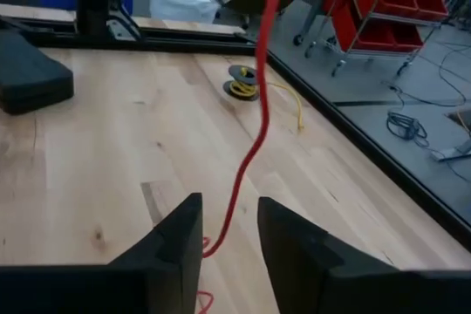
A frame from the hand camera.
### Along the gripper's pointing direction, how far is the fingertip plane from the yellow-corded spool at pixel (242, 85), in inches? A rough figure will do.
Approx. 16 in

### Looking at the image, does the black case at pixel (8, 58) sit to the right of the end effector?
No

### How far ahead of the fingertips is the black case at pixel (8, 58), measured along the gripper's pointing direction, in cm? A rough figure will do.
Approx. 28 cm

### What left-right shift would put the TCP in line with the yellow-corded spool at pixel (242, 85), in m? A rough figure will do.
0.05 m right

